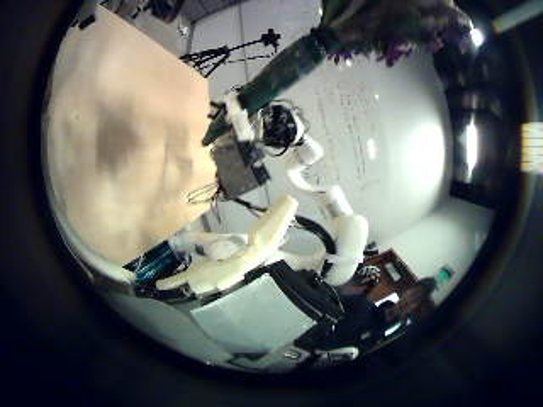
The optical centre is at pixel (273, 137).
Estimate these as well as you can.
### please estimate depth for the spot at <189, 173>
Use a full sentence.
The camera's distance to the spot at <189, 173> comes out to 49.0 cm.

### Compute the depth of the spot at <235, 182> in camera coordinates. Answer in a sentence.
The range from the camera to the spot at <235, 182> is 16.1 cm.

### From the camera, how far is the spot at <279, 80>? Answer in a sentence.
The z-distance from the camera to the spot at <279, 80> is 14.2 cm.

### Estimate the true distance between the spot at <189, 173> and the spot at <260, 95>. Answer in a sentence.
In the real scene, the spot at <189, 173> and the spot at <260, 95> are separated by 52.9 cm, point to point.

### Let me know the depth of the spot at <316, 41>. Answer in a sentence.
Measured from the camera, the spot at <316, 41> is 11.6 cm away.

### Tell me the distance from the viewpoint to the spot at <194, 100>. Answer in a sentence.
The camera is separated from the spot at <194, 100> by 58.3 cm.

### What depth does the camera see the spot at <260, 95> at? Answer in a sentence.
The spot at <260, 95> appears at a camera distance of 15.8 cm.

